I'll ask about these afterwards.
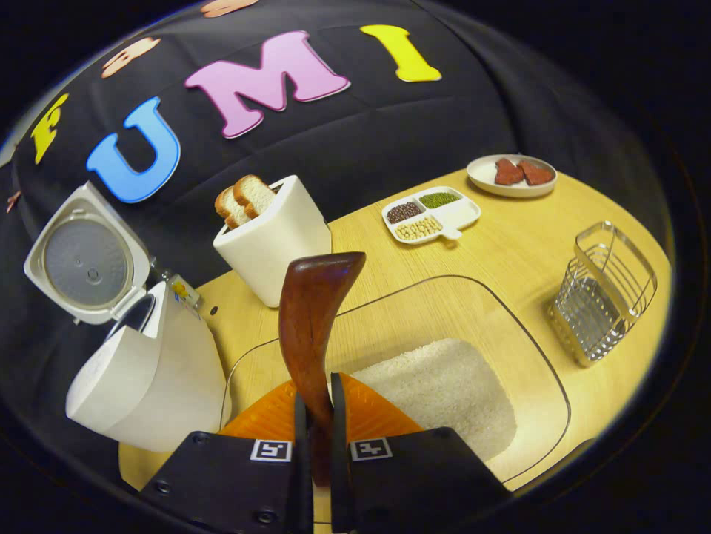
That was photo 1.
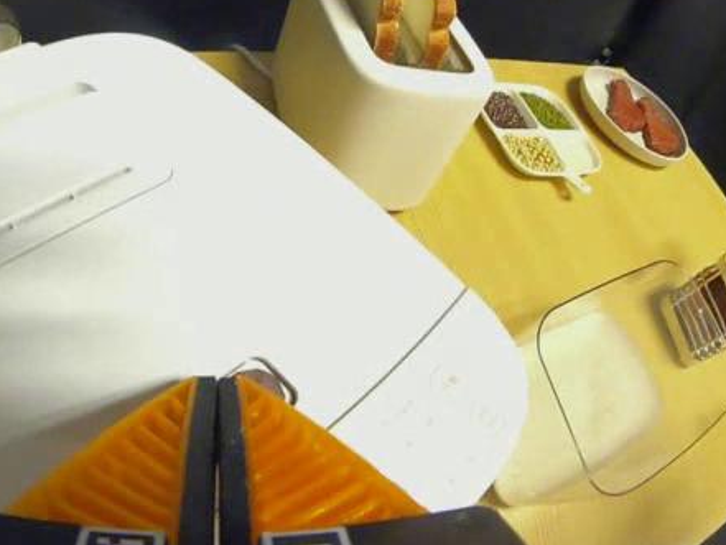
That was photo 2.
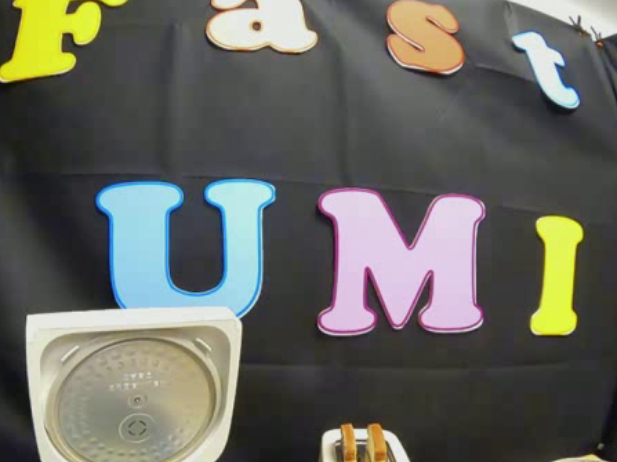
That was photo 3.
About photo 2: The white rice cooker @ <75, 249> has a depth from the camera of 0.160 meters.
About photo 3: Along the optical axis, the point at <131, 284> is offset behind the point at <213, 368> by 0.268 meters.
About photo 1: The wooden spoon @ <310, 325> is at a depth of 0.090 meters.
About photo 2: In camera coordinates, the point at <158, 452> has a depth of 0.107 meters.
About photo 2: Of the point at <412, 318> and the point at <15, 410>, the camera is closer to the point at <15, 410>.
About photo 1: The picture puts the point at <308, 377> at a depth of 0.097 meters.
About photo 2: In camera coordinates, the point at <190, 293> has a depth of 0.167 meters.
